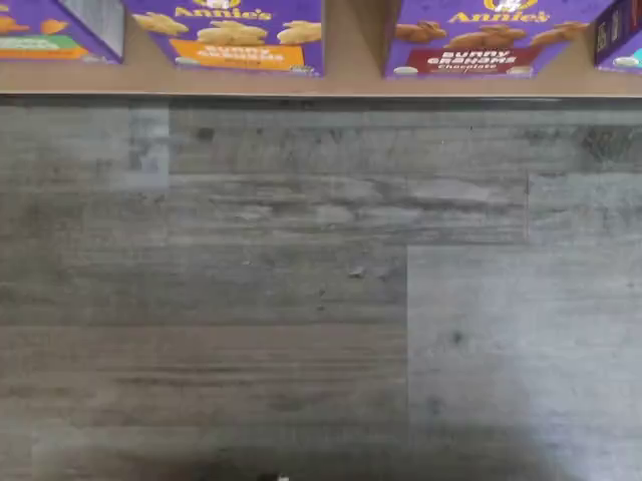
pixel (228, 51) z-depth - 49.7 cm
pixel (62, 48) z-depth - 51.3 cm
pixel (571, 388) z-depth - 62.4 cm
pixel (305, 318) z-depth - 62.6 cm
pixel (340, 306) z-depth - 62.6 cm
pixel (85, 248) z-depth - 62.9 cm
